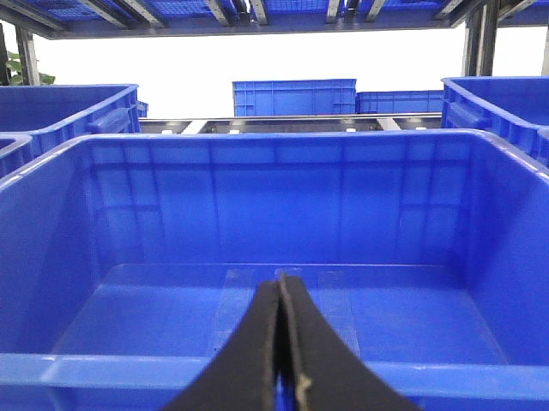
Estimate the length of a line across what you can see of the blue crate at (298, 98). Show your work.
Real size ≈ 38.7 cm
Edge pixels: (234, 99), (355, 96)
Size in pixels = √((355 − 234)² + (99 − 96)²) = 121 px
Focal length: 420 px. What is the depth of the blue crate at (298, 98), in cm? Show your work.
Depth = focal length × real size ÷ size in pixels = 420 × 38.7 ÷ 121 = 134.3 cm
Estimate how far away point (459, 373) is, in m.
0.151
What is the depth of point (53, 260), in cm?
37.9
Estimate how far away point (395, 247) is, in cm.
46.4
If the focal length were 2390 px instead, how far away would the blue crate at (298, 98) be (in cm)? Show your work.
Depth = focal length × real size ÷ size in pixels = 2390 × 38.7 ÷ 121 = 764.4 cm
